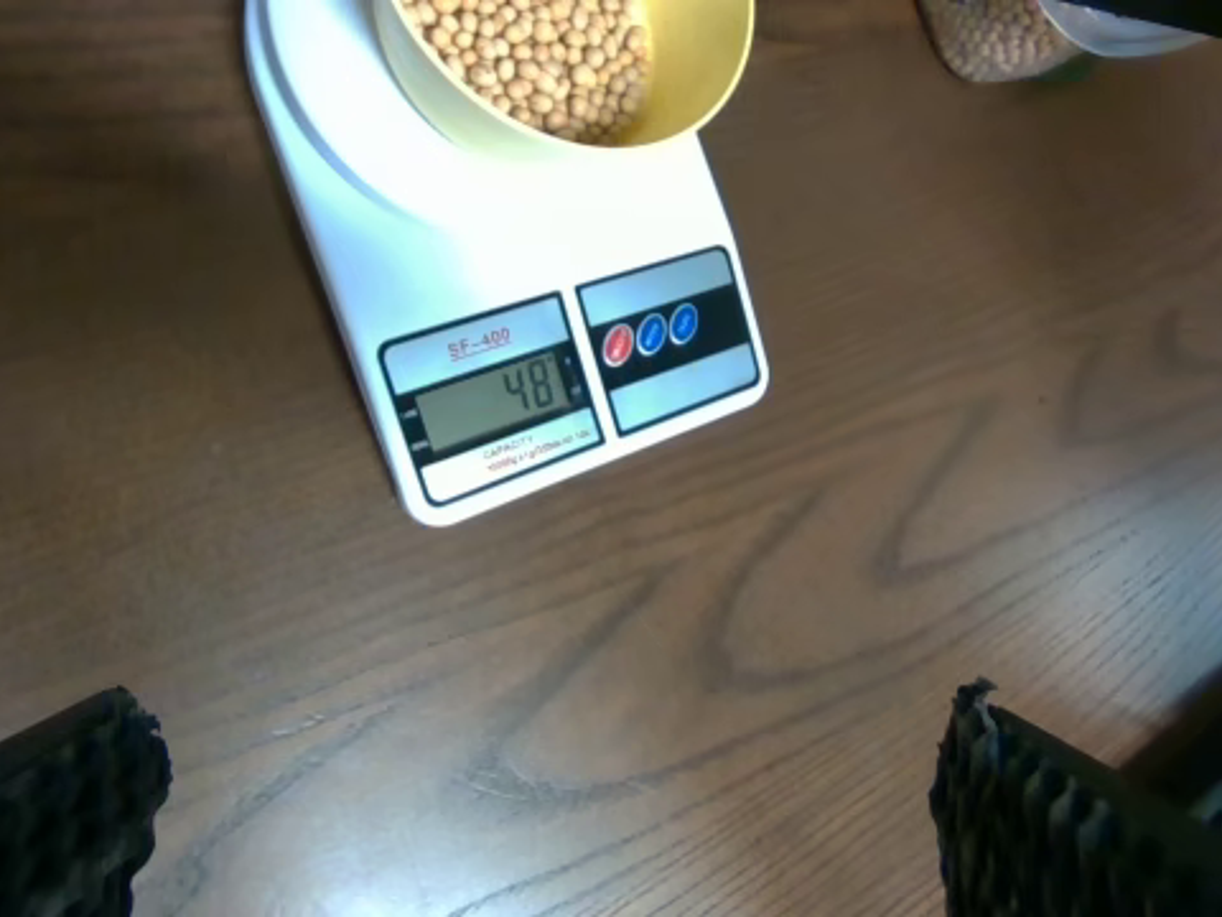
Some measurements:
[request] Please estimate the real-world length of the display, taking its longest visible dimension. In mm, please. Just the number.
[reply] 49
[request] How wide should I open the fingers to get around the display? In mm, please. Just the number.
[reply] 21
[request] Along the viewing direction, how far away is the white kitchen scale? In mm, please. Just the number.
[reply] 282
